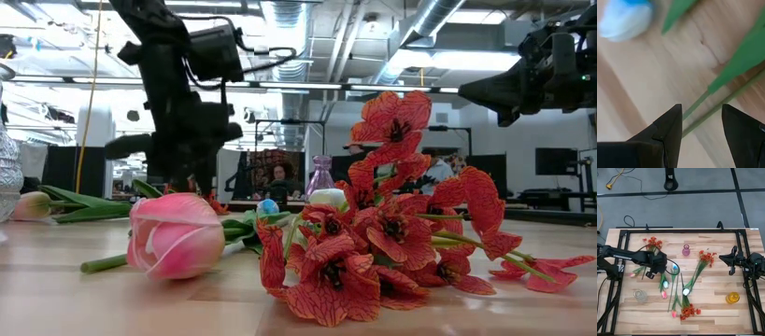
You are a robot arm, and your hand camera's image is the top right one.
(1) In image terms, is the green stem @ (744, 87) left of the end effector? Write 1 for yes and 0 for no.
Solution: 0
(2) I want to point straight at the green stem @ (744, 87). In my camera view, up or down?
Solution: Up
